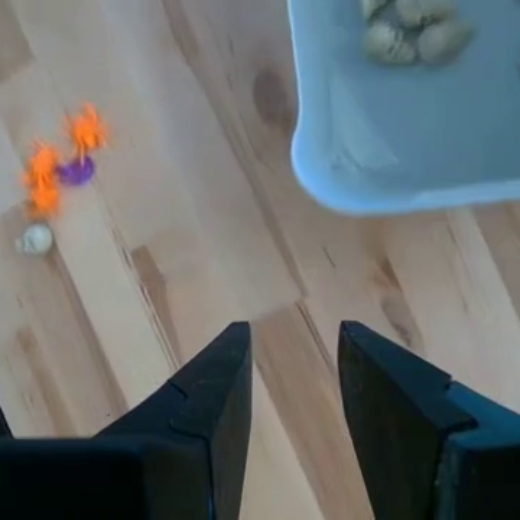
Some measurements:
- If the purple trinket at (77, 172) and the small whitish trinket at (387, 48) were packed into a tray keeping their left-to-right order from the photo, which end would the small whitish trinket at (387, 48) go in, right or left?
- right
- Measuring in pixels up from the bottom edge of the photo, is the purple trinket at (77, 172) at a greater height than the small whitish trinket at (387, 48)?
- no
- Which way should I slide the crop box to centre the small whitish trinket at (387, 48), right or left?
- right
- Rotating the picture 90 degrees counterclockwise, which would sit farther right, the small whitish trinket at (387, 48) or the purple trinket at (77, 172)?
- the purple trinket
